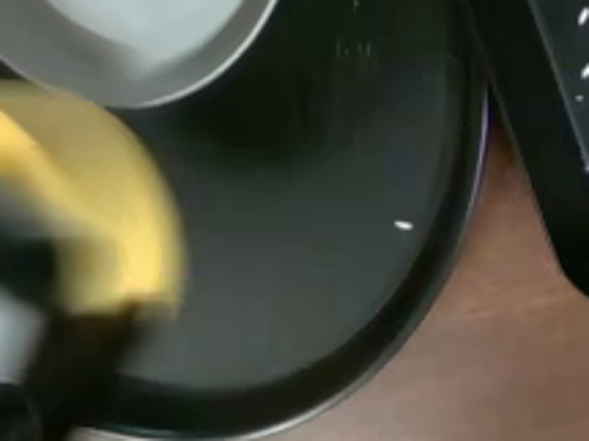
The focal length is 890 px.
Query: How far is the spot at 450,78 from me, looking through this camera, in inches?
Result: Around 12.9 in.
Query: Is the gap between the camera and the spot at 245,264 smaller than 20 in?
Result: yes
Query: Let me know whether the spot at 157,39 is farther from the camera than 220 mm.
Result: yes
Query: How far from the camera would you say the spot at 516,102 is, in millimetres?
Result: Somewhere near 299 mm.
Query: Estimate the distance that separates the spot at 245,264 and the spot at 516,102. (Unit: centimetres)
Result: About 15.5 cm.
